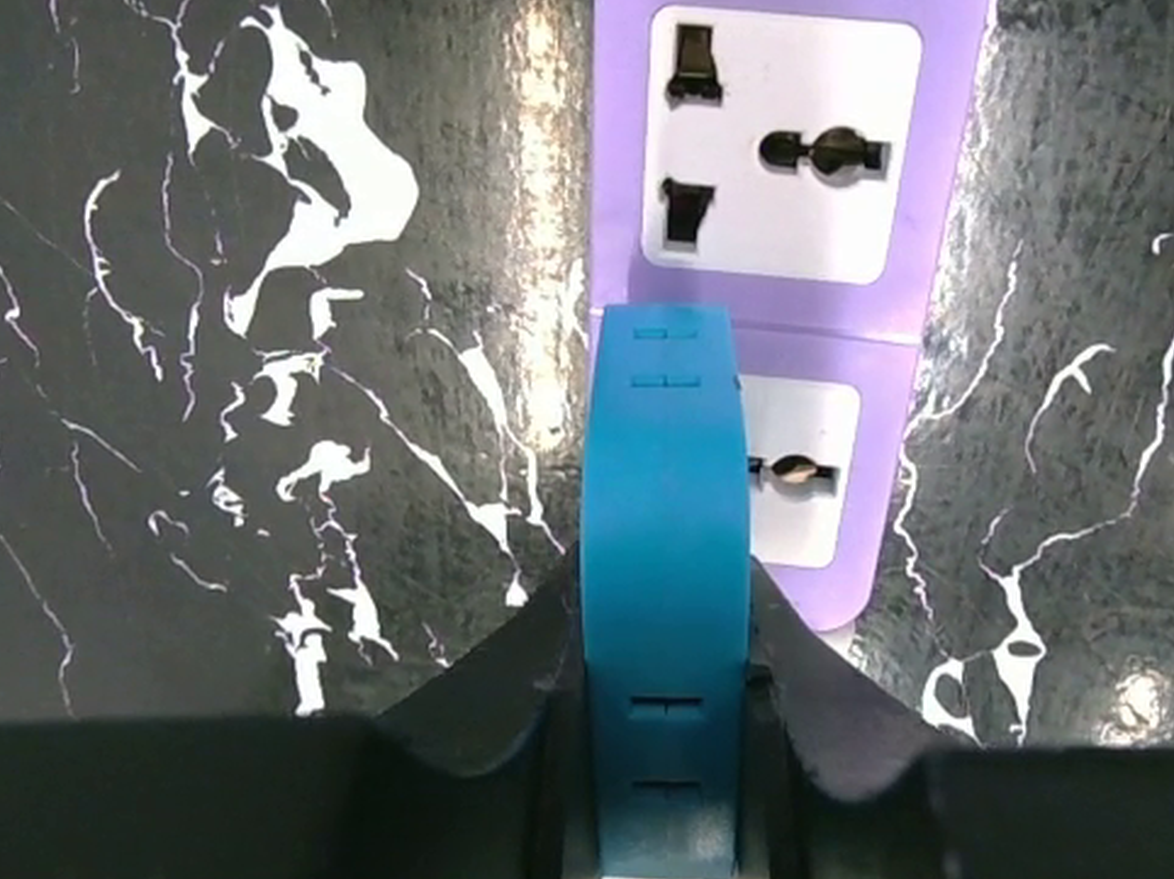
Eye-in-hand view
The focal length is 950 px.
Q: Would the free white socket located at (809, 76) go between two walls 7.4 cm apart?
A: Yes
Q: Tell me the distance from the viewpoint to the free white socket located at (809, 76). No need to be exact. Tell me briefly.
A: About 12 cm.
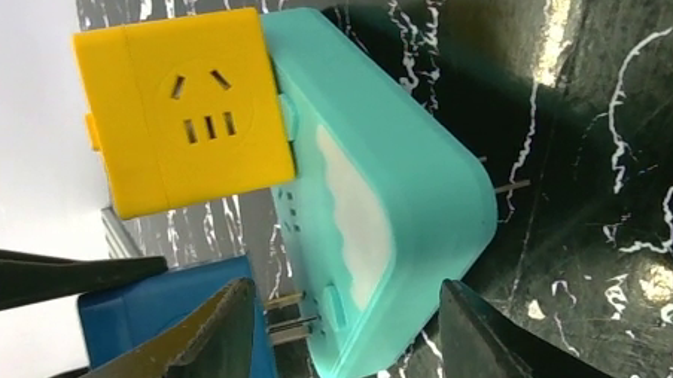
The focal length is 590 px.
Q: Would the yellow cube go between two walls 3 cm apart?
A: No
Q: Tell me the distance from the viewpoint to the teal power strip. No need to be exact. Tell me briefly.
A: About 14 cm.
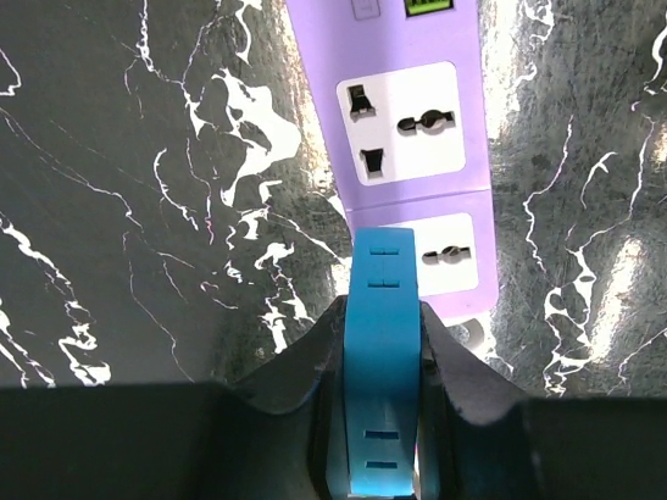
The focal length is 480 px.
Q: Tell me the distance from the viewpoint to the free white socket located at (399, 94). No need to be exact. Tell me briefly.
A: About 13 cm.
